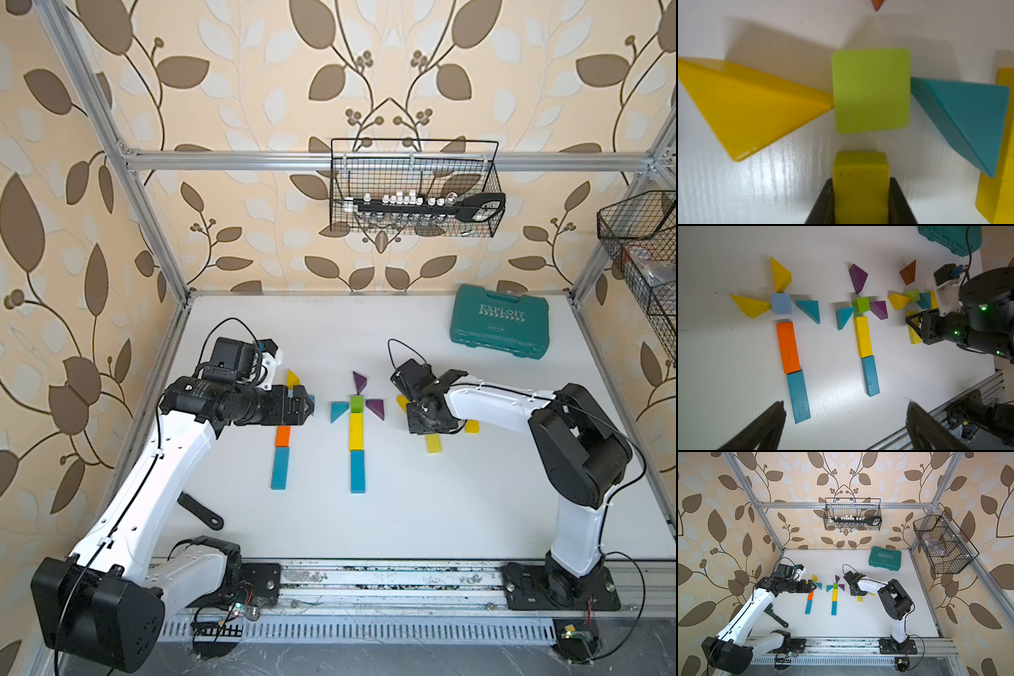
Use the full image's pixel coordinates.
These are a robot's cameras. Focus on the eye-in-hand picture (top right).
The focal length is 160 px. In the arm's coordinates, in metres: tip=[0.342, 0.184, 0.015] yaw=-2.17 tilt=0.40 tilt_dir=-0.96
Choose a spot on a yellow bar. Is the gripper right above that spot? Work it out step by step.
Yellow bar: at (860, 193)
Spot straight below the gripper: (860, 189)
Error right in the picture ~ -0.002 m
Error up in the picture ~ 0.006 m, ignoring height (the point only appears below the landing spot because of the viewpoint)
Picture right, in the arm's axes = (cos(yaw), sin(yaw)) = (cos(-2.17), sin(-2.17)) = (-0.564, -0.826)
Picture up, in the arm's axes = (-sin(yaw), cos(yaw)) = (0.826, -0.564)
Move = error right * picture right + error up * picture up = -0.002 * (-0.564, -0.826) + 0.006 * (0.826, -0.564) = (0.006, -0.002) m
Goal = tip + move = (0.342, 0.184) + (0.006, -0.002) = (0.348, 0.182) m
Distance to move = sqrt(0.006**2 + (-0.002)**2) = 0.006 m
Lined up (within 0.02 m)? 0.006 < 0.02, so yes
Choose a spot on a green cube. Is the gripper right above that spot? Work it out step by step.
Green cube: at (871, 90)
Spot straight below the gripper: (860, 189)
Error right in the picture ~ 0.001 m
Error up in the picture ~ 0.055 m
Picture right, in the arm's axes = (cos(yaw), sin(yaw)) = (cos(-2.17), sin(-2.17)) = (-0.564, -0.826)
Picture up, in the arm's axes = (-sin(yaw), cos(yaw)) = (0.826, -0.564)
Move = error right * picture right + error up * picture up = 0.001 * (-0.564, -0.826) + 0.055 * (0.826, -0.564) = (0.045, -0.032) m
Goal = tip + move = (0.342, 0.184) + (0.045, -0.032) = (0.387, 0.152) m
Distance to move = sqrt(0.045**2 + (-0.032)**2) = 0.055 m
Lined up (within 0.02 m)? 0.055 >= 0.02, so no
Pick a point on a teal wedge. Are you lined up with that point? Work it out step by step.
Teal wedge: at (969, 115)
Spot straight below the gripper: (860, 189)
Error right in the picture ~ 0.048 m
Error up in the picture ~ 0.044 m
Picture right, in the arm's axes = (cos(yaw), sin(yaw)) = (cos(-2.17), sin(-2.17)) = (-0.564, -0.826)
Picture up, in the arm's axes = (-sin(yaw), cos(yaw)) = (0.826, -0.564)
Move = error right * picture right + error up * picture up = 0.048 * (-0.564, -0.826) + 0.044 * (0.826, -0.564) = (0.009, -0.064) m
Goal = tip + move = (0.342, 0.184) + (0.009, -0.064) = (0.351, 0.120) m
Distance to move = sqrt(0.009**2 + (-0.064)**2) = 0.065 m
Lined up (within 0.02 m)? 0.065 >= 0.02, so no
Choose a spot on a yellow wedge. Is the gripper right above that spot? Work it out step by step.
Yellow wedge: at (753, 106)
Spot straight below the gripper: (860, 189)
Error right in the picture ~ -0.047 m
Error up in the picture ~ 0.049 m
Picture right, in the arm's axes = (cos(yaw), sin(yaw)) = (cos(-2.17), sin(-2.17)) = (-0.564, -0.826)
Picture up, in the arm's axes = (-sin(yaw), cos(yaw)) = (0.826, -0.564)
Move = error right * picture right + error up * picture up = -0.047 * (-0.564, -0.826) + 0.049 * (0.826, -0.564) = (0.067, 0.011) m
Goal = tip + move = (0.342, 0.184) + (0.067, 0.011) = (0.409, 0.195) m
Distance to move = sqrt(0.067**2 + 0.011**2) = 0.068 m
Lined up (within 0.02 m)? 0.068 >= 0.02, so no
